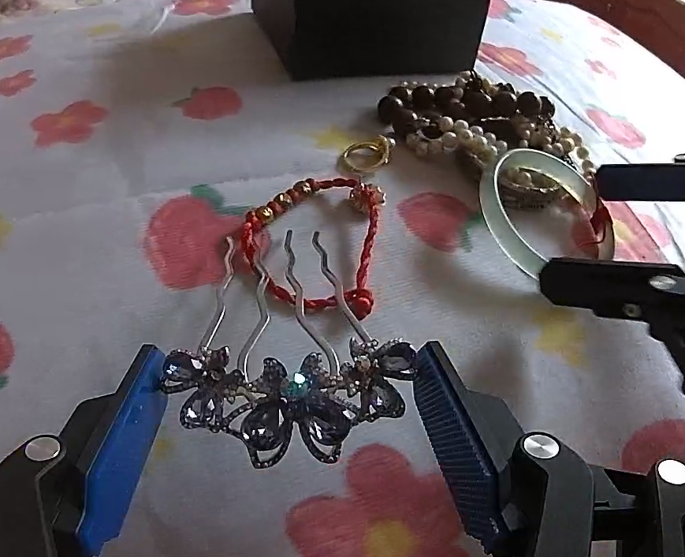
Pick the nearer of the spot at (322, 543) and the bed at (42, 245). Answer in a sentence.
Of the bed at (42, 245) and the spot at (322, 543), the one nearer the lens is the spot at (322, 543).

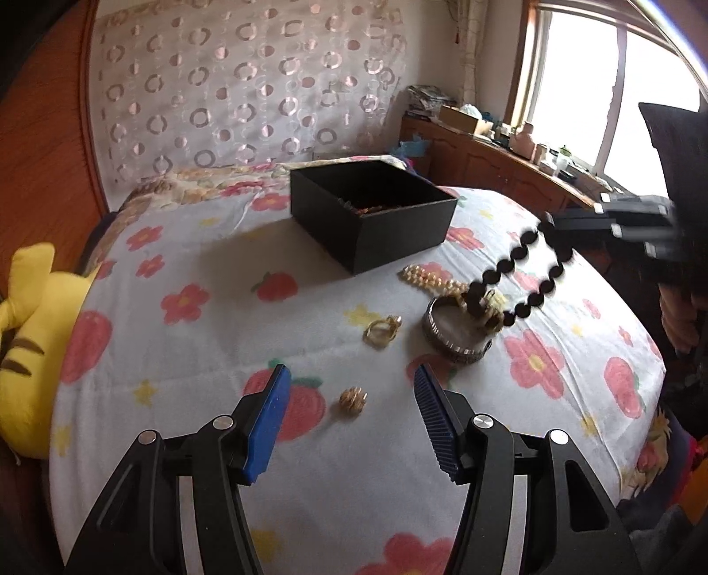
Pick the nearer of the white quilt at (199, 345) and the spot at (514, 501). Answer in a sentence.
Of the spot at (514, 501) and the white quilt at (199, 345), the one nearer the lens is the spot at (514, 501).

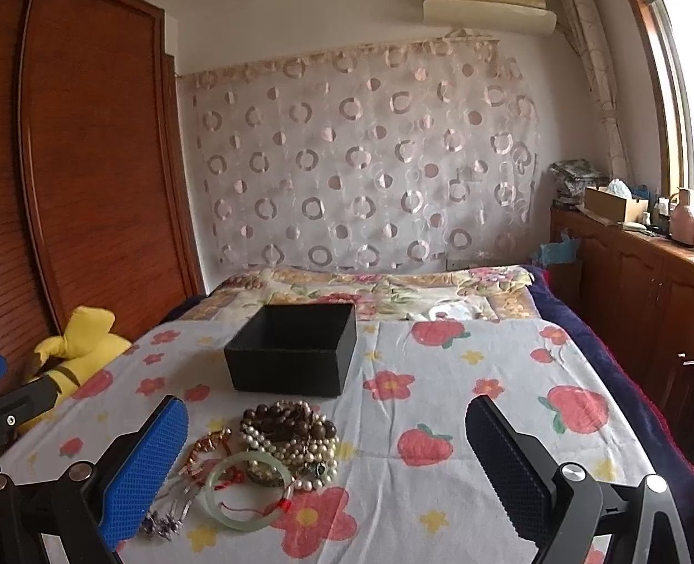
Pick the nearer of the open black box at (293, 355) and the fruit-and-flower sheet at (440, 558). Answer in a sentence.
Of the fruit-and-flower sheet at (440, 558) and the open black box at (293, 355), the one nearer the lens is the fruit-and-flower sheet.

